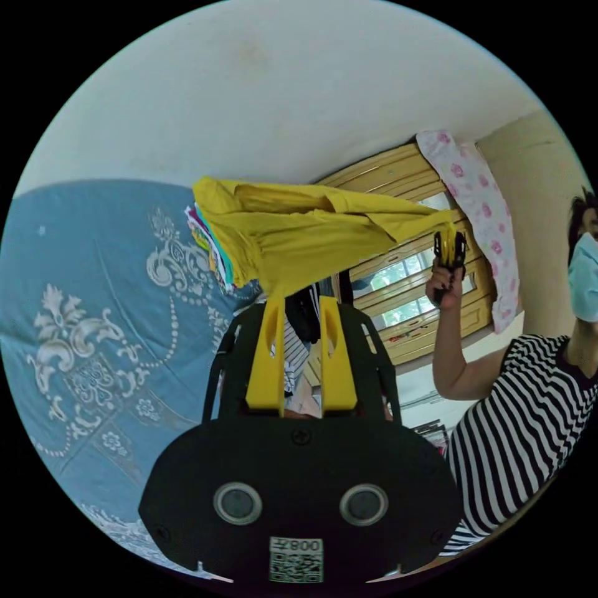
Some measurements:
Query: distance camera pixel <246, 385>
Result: Approximately 3 inches.
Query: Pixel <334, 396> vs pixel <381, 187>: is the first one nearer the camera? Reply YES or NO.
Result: YES.
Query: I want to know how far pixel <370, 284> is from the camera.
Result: Approximately 60 inches.
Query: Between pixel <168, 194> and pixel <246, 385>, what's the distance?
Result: Approximately 31 inches.
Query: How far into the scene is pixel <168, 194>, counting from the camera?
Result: Approximately 19 inches.
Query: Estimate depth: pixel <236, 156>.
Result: Approximately 23 inches.
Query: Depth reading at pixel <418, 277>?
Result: Approximately 54 inches.
